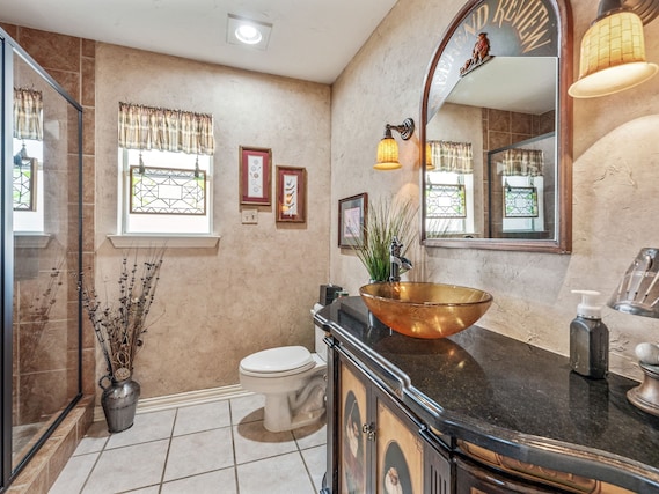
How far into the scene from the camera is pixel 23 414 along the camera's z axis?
4.86ft

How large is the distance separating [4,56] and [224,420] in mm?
2322

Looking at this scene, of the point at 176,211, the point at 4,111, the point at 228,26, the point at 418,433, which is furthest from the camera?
the point at 176,211

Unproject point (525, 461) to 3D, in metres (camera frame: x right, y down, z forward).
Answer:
(0.31, 0.34, 0.49)

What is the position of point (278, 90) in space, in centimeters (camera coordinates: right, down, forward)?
(-42, -128, 244)

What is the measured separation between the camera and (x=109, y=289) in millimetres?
2039

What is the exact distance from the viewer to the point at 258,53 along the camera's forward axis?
2.14 metres

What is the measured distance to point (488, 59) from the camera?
113cm

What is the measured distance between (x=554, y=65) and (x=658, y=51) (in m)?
0.24

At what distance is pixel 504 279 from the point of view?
1.09 m

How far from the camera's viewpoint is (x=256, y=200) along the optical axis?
2.39 meters

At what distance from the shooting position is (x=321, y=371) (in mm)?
2019

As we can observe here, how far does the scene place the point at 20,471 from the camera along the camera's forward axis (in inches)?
51.9

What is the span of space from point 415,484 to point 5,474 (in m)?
1.73

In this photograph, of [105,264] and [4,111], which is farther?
[105,264]

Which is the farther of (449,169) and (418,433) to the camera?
(449,169)

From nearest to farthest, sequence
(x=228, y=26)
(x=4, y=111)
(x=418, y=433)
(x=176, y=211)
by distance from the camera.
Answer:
(x=418, y=433), (x=4, y=111), (x=228, y=26), (x=176, y=211)

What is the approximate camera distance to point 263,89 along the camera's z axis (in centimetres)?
240

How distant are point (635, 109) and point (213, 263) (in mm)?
2287

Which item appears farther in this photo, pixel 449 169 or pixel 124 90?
pixel 124 90

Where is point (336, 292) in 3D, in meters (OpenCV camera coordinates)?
(0.05, 0.34, 2.24)

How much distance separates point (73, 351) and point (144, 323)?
44 centimetres

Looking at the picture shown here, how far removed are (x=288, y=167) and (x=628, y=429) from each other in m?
2.33
